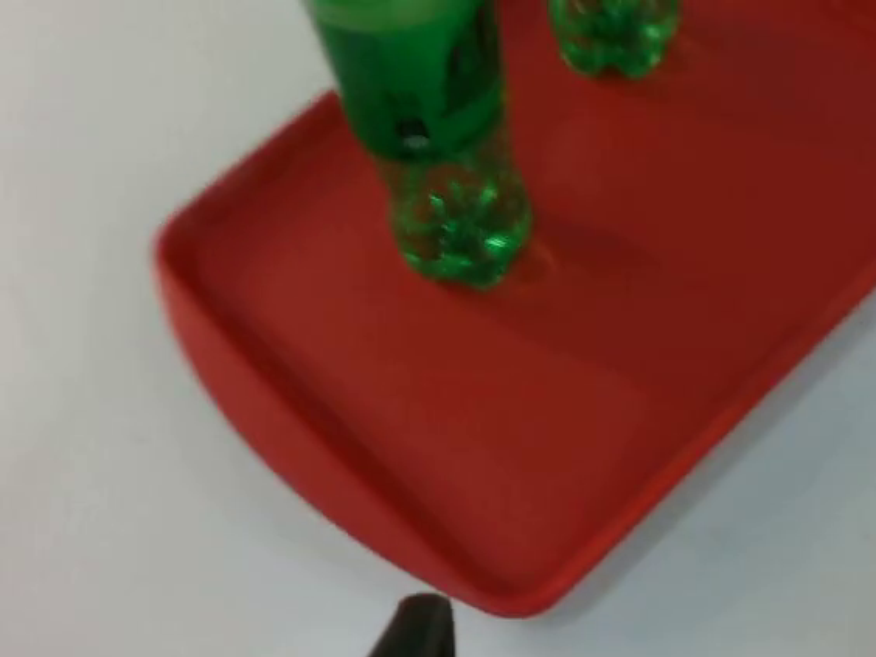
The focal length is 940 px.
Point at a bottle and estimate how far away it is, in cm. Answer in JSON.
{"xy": [623, 38], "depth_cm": 44.4}
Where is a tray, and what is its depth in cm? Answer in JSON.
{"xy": [726, 198], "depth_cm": 43.1}
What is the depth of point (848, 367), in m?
0.393
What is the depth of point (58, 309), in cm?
46.0
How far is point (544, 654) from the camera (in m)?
0.361
